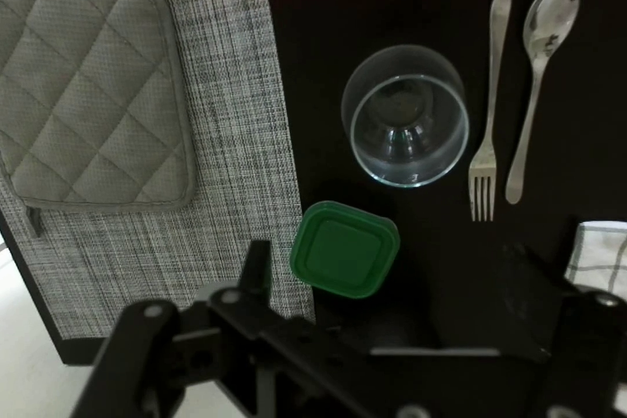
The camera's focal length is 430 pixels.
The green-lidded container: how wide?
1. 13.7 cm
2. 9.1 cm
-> 2
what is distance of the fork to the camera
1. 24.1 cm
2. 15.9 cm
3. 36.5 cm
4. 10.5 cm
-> 3
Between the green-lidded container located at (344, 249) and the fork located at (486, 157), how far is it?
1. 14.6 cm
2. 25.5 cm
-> 1
